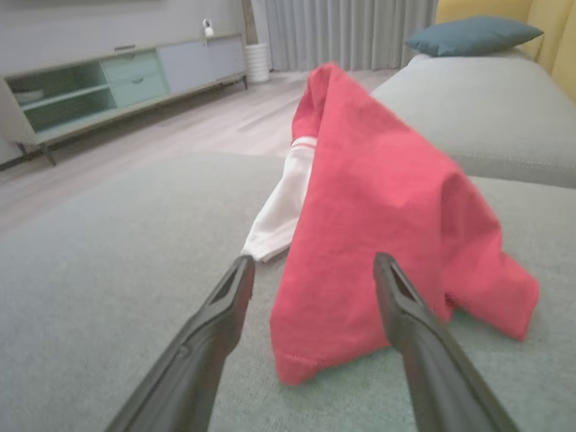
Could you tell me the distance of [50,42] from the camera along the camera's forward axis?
1963 millimetres

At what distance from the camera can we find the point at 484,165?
0.485m

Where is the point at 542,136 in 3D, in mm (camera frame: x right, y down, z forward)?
(440, -139, 482)

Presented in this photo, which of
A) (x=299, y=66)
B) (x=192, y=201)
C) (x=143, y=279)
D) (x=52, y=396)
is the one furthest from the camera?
(x=299, y=66)

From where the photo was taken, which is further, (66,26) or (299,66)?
(299,66)

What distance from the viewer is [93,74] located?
1978 millimetres

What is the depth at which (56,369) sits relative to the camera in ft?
0.688

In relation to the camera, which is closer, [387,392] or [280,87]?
[387,392]

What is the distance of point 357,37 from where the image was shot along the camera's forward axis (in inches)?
131.66

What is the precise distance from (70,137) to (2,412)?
2.534 meters

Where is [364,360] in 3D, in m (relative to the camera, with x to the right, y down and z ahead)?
(0.046, 0.086, 0.168)

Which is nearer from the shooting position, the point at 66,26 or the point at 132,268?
the point at 132,268

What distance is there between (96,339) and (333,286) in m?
0.187

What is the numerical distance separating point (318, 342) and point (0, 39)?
250.9 cm

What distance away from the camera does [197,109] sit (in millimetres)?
2595

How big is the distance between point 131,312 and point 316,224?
0.555 ft

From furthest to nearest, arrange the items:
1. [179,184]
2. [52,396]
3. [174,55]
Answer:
[174,55], [179,184], [52,396]

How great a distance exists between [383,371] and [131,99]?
2.433m

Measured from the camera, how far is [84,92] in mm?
1885

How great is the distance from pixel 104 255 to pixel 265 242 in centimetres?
17.6

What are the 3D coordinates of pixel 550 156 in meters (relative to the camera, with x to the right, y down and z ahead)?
(0.426, -0.098, 0.448)

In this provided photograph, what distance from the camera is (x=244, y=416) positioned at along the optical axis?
0.157 meters

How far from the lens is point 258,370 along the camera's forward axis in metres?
0.177
